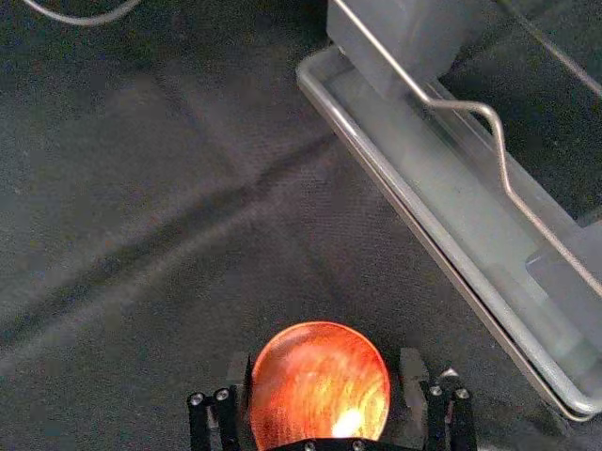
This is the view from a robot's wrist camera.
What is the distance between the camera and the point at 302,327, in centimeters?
around 16.8 centimeters
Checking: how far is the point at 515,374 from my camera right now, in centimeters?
around 18.5 centimeters
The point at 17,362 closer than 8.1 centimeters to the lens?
no
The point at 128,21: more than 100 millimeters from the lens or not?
yes
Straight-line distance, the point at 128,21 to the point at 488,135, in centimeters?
around 25.3 centimeters
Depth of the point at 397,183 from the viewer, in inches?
around 8.1 inches
